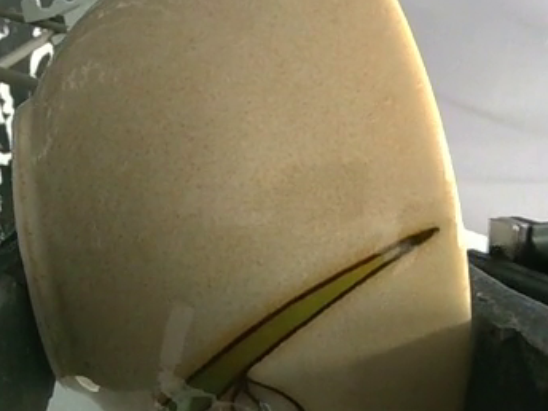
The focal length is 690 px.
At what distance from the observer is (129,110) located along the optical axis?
0.100 metres

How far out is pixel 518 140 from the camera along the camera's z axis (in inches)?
28.75

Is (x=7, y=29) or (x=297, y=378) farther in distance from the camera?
(x=7, y=29)

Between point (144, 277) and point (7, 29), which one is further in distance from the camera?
point (7, 29)

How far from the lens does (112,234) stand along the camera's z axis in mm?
101

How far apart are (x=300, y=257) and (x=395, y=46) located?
32 mm

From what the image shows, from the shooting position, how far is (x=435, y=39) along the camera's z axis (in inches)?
27.57

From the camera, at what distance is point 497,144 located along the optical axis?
744mm

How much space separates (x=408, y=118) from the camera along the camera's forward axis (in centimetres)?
9.5

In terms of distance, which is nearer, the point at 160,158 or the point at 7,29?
the point at 160,158

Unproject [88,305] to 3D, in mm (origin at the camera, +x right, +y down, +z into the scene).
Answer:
(-29, 15, 106)

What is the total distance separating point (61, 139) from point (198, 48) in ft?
0.084

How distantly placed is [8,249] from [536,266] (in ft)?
0.420

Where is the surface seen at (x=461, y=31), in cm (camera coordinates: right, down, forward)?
(18.7, -17.5, 68.5)

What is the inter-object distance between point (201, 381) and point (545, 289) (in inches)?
3.70

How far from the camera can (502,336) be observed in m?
0.093

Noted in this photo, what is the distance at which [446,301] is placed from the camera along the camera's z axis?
0.098m

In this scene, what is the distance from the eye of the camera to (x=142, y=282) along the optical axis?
3.96 inches

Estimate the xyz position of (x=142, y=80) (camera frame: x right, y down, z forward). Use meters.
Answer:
(-0.020, -0.019, 0.101)

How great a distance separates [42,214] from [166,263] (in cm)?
2.4

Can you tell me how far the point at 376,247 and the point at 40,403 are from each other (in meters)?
0.071
